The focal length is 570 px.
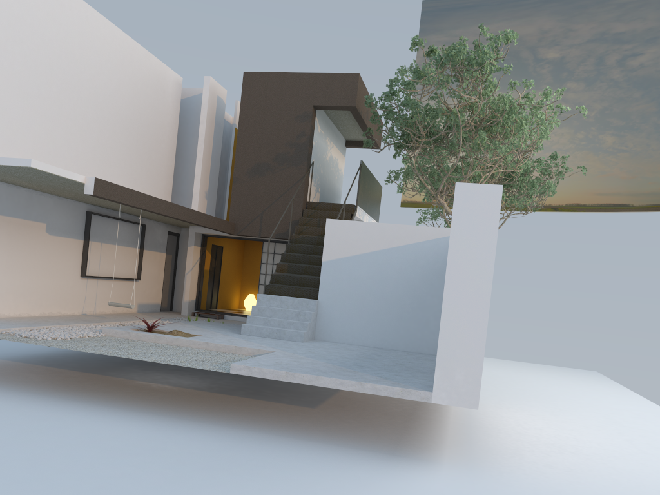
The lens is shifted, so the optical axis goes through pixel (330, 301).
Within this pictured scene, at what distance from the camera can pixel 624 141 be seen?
2046cm

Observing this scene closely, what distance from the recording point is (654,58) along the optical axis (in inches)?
786

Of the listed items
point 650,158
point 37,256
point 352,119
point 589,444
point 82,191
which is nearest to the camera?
point 589,444

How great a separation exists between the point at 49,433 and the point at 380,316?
596 centimetres

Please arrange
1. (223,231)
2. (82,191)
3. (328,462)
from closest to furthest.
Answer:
1. (328,462)
2. (82,191)
3. (223,231)

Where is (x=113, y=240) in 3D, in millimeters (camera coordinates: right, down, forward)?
(-4568, -1289, 11985)

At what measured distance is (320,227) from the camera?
12241 millimetres

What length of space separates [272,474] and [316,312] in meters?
5.42

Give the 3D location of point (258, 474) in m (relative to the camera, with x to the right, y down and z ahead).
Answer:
(-0.65, 1.57, 5.18)

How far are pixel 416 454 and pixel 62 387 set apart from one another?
16.2ft

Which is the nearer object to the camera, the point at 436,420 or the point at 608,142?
the point at 436,420

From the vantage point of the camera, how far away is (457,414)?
29.0ft

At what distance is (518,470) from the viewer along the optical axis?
613 cm

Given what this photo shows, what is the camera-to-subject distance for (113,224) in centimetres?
1193

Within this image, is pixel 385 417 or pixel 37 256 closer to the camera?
pixel 385 417

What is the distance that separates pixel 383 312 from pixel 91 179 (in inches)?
206

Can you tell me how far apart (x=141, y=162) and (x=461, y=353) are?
31.1ft

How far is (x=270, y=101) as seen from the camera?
1301 cm

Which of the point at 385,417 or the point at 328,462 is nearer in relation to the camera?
the point at 328,462

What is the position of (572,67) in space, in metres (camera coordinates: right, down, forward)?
(9.22, -8.91, 21.68)

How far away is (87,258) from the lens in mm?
11267

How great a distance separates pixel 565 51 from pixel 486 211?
19.5 m

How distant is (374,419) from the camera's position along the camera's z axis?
7.84 meters
